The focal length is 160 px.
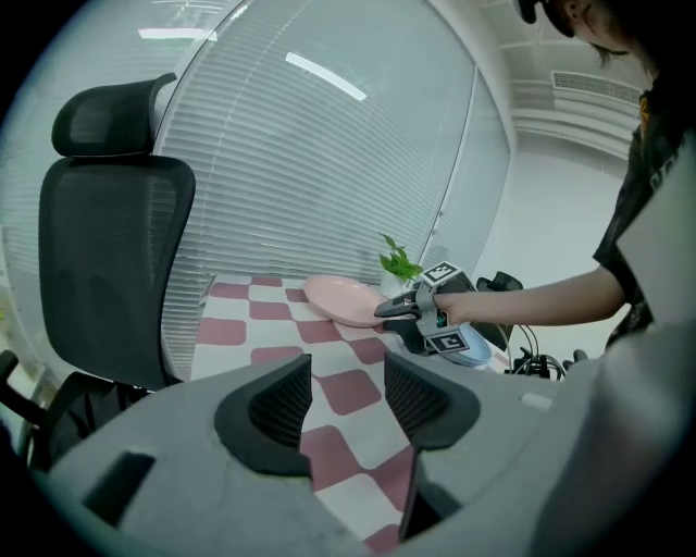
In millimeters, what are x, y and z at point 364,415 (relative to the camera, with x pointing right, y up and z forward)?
(23, -189, 181)

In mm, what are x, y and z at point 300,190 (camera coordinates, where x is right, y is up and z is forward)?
(-139, 248, 441)

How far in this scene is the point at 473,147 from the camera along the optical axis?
2.395ft

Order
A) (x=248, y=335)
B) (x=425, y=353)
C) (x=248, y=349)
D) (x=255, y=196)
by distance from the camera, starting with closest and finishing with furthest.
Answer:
1. (x=248, y=349)
2. (x=248, y=335)
3. (x=425, y=353)
4. (x=255, y=196)

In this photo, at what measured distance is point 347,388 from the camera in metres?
0.216

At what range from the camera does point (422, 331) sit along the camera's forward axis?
26.7 cm

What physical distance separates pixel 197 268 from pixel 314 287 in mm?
352

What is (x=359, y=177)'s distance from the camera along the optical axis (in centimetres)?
51.1

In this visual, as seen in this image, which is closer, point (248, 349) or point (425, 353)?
point (248, 349)

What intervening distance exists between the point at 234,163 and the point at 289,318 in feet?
1.346

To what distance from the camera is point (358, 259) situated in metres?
0.664

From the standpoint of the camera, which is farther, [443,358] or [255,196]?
[255,196]

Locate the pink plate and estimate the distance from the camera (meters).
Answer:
[342, 300], 0.482 meters

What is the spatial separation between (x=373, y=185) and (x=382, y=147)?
146 mm

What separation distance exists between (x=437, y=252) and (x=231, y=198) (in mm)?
1051

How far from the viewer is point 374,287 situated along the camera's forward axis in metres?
0.676

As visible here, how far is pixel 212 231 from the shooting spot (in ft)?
1.183

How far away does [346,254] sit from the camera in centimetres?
62.2
